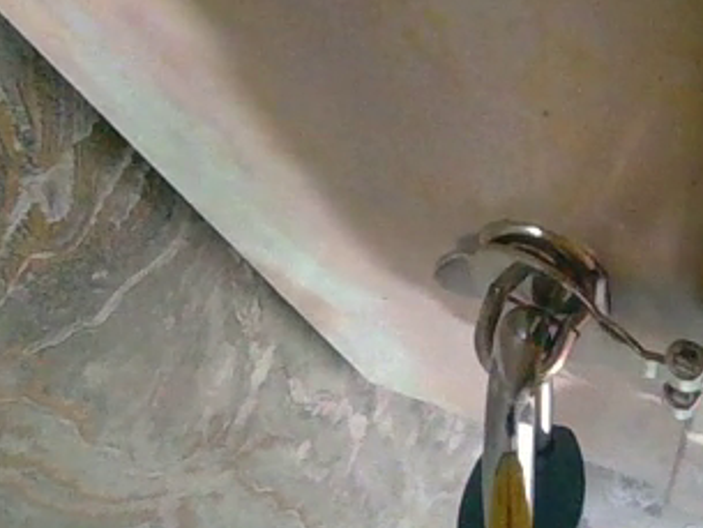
**What's the distance to the point at (356, 141) from the camera position? (in inches) A rough figure will do. Number only.**
3

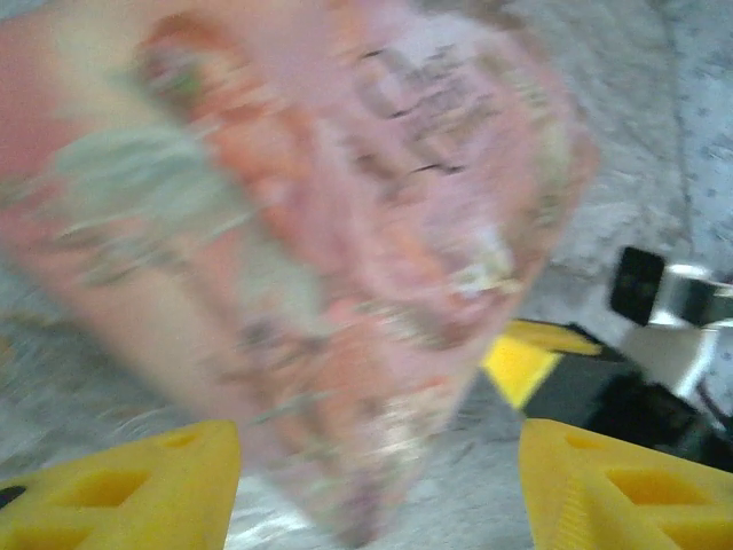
**What's the distance to the point at (263, 332) from the camera position? (in inches) A rough figure will do. Number only.**
6

